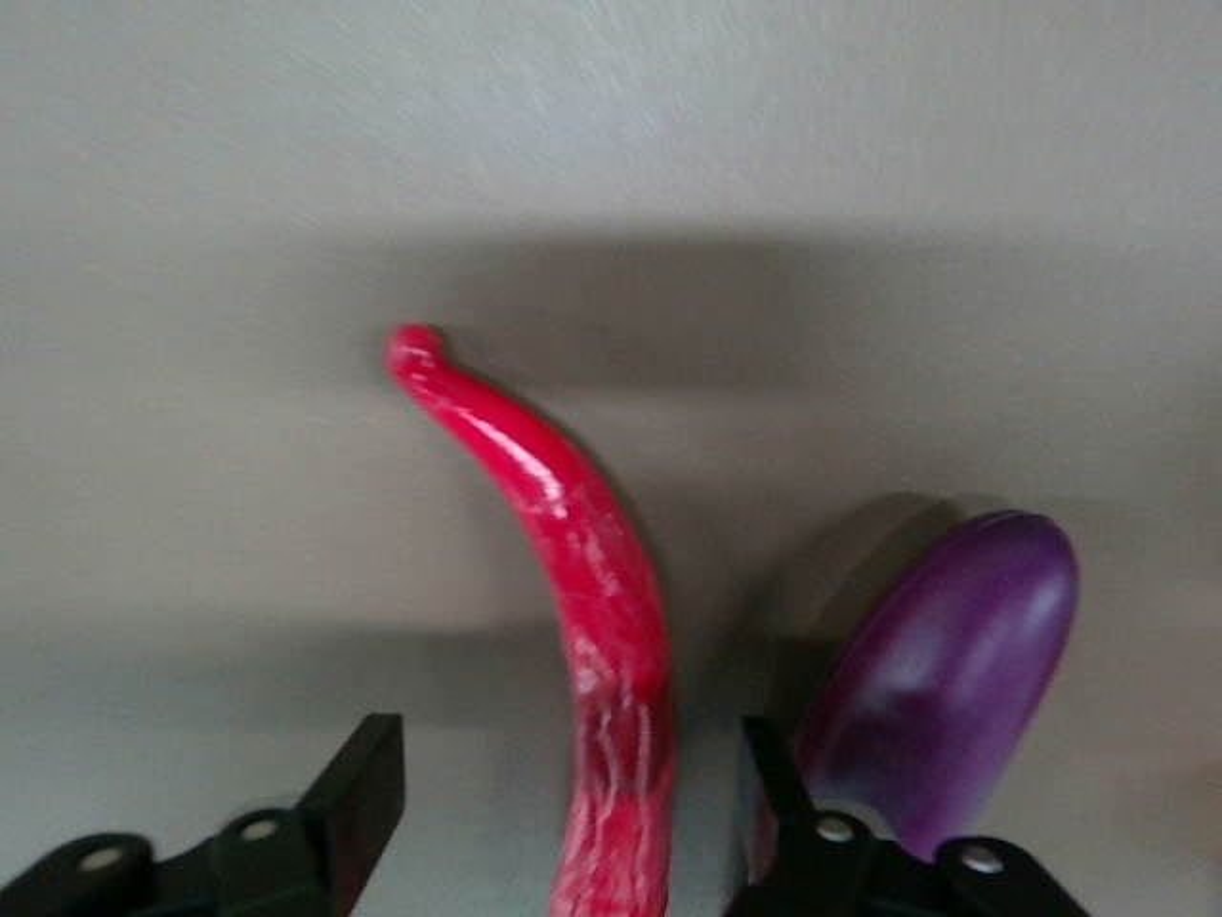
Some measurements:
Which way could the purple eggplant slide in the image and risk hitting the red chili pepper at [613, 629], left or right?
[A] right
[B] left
B
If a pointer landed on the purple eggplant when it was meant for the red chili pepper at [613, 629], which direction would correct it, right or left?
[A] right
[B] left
B
